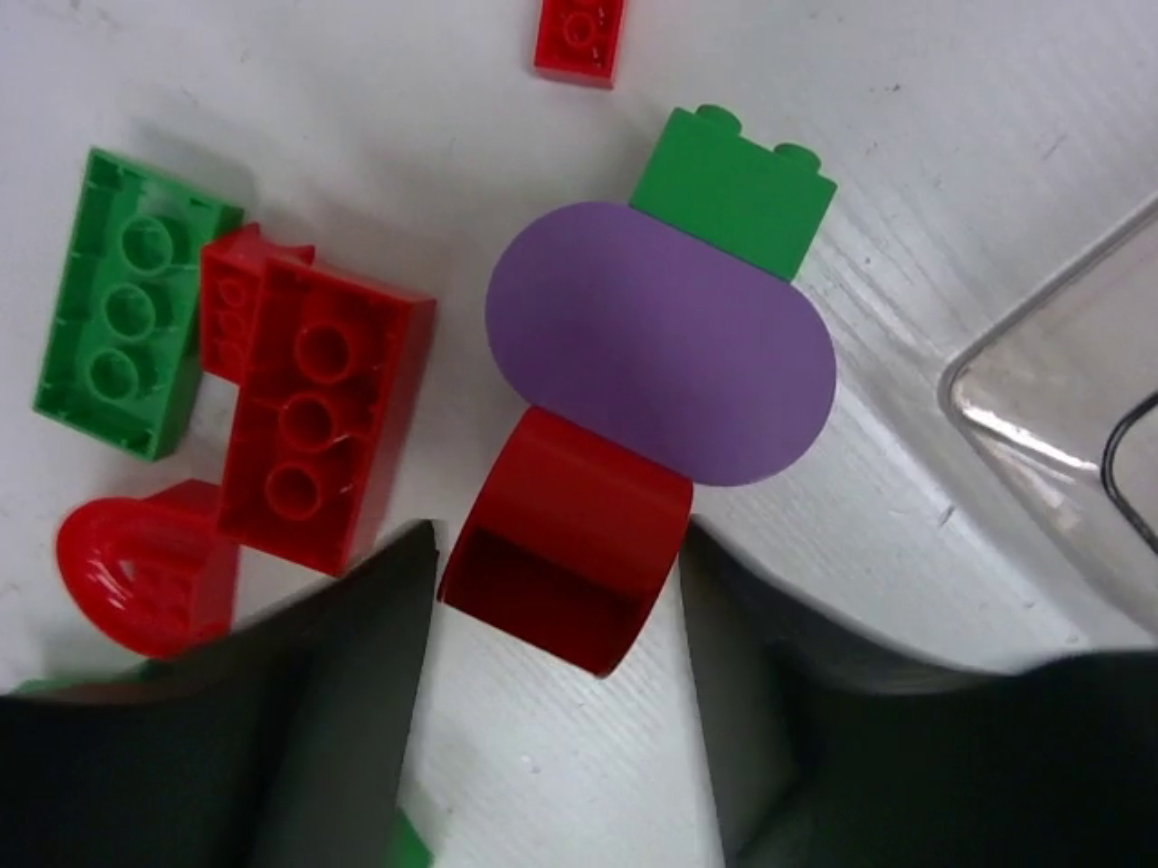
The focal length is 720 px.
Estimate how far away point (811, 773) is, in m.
0.07
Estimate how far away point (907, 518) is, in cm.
16.4
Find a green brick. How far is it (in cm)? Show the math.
Location: (753, 199)
Edge pixels: (655, 147), (818, 226)
Apparent size = √((818 − 655)² + (226 − 147)²) = 181 px
Physical size ≈ 3.1 cm
Depth = focal length × physical size / apparent size = 720 × 3.1 / 181 = 12.3 cm
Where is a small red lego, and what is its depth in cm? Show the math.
Location: (576, 49)
Edge pixels: (540, 32), (618, 45)
Apparent size = √((618 − 540)² + (45 − 32)²) = 79 px
Physical size ≈ 1.6 cm
Depth = focal length × physical size / apparent size = 720 × 1.6 / 79 = 14.6 cm
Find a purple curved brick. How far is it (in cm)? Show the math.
Location: (634, 330)
Edge pixels: (496, 266), (825, 421)
Apparent size = √((825 − 496)² + (421 − 266)²) = 364 px
Physical size ≈ 6.2 cm
Depth = focal length × physical size / apparent size = 720 × 6.2 / 364 = 12.3 cm
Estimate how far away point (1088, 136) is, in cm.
14.3
